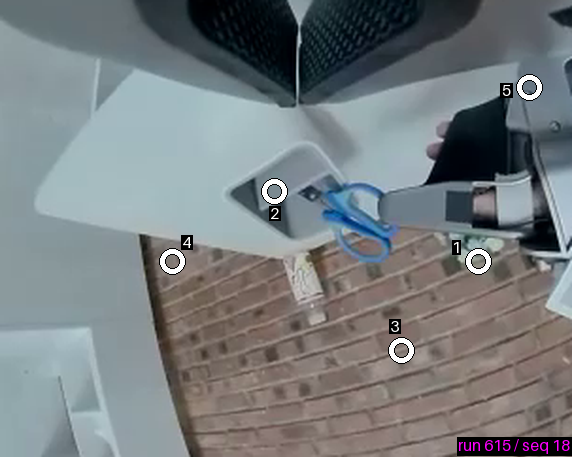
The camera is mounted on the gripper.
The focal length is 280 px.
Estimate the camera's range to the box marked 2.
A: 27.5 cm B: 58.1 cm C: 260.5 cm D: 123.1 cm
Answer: A
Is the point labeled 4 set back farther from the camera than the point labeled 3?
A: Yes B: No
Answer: A
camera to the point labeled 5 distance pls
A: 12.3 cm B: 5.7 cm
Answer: A
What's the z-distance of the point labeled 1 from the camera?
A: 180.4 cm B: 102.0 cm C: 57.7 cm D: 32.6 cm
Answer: C
